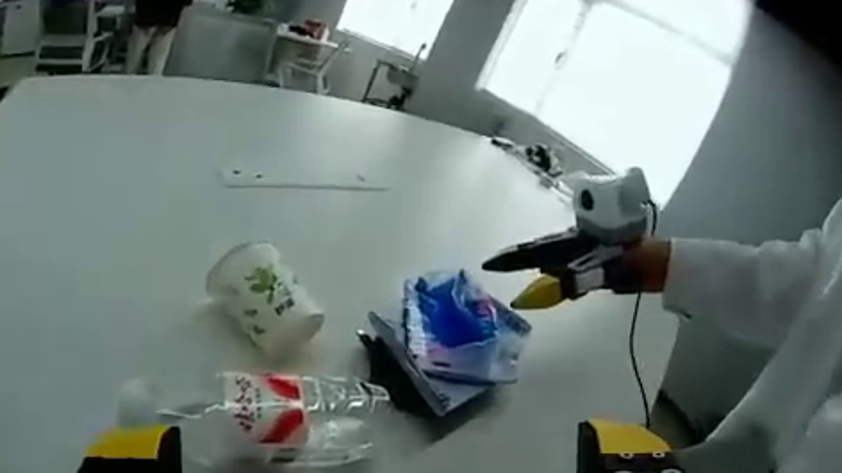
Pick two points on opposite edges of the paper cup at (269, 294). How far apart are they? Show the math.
Actual span ≈ 6.1 cm
Edges: (236, 326), (292, 273)
Apparent span = sqrt((292 - 236)^2 + (326 - 273)^2) = 77 px
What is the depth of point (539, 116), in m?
2.440
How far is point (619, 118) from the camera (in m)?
1.981
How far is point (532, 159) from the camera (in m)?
1.705
